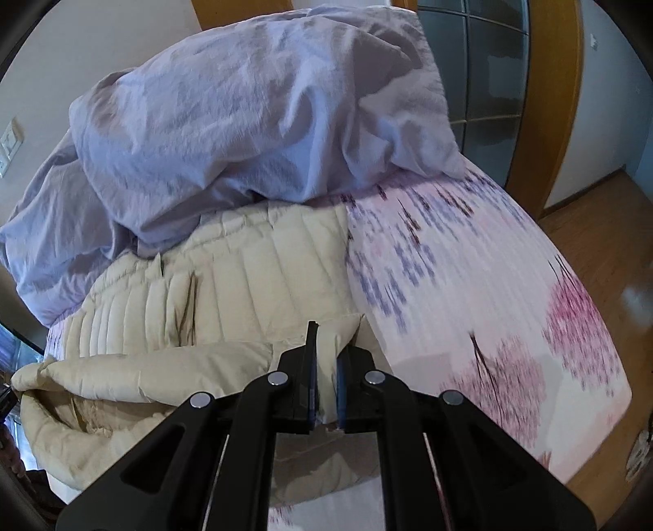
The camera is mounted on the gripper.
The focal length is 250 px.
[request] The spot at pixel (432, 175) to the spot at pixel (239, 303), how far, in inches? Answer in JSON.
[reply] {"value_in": 13.8}
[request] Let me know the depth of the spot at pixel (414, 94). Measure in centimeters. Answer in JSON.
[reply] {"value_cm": 31.9}
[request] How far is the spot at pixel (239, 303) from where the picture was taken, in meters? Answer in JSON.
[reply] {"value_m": 0.269}
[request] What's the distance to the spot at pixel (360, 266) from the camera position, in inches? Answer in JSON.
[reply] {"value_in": 12.1}
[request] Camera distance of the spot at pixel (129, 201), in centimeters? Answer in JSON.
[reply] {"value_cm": 30.2}
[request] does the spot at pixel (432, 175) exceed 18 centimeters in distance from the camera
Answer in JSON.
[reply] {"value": true}
